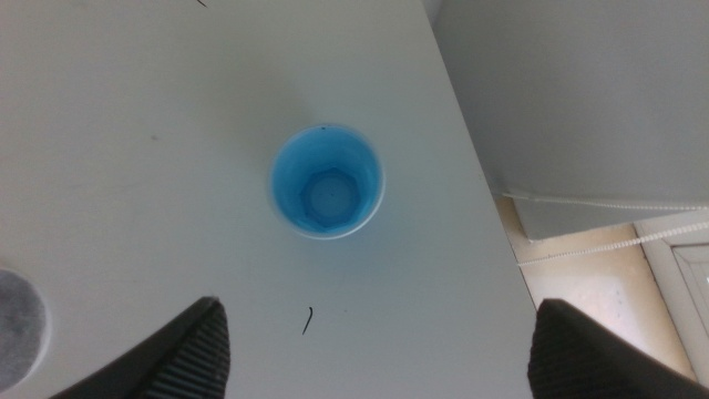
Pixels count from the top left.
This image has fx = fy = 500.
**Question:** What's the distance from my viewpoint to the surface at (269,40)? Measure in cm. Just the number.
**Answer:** 40

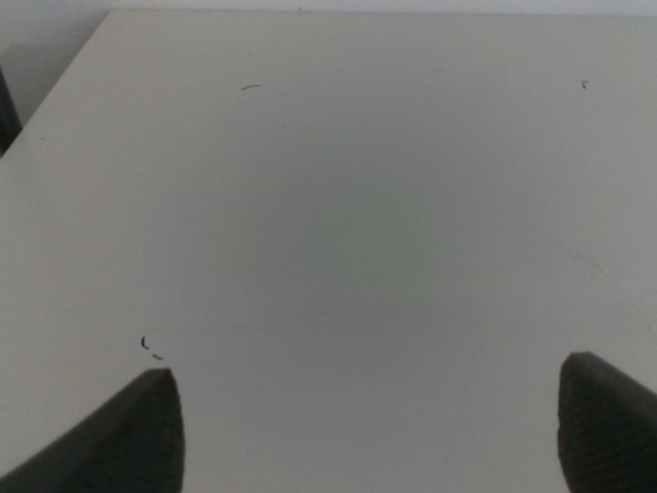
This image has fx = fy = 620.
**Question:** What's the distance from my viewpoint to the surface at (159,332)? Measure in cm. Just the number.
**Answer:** 29

